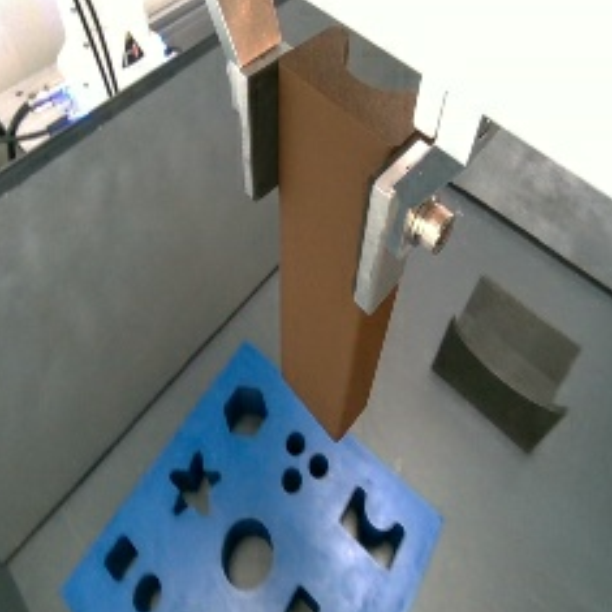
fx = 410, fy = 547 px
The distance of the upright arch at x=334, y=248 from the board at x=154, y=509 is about twenty-eight centimetres.
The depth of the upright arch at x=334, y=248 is fifteen centimetres.
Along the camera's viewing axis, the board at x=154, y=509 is thirty-five centimetres out.
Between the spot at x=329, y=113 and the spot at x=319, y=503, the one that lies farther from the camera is the spot at x=319, y=503.
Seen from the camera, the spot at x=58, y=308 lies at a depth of thirty-nine centimetres.
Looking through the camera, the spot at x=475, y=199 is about sixty centimetres away.
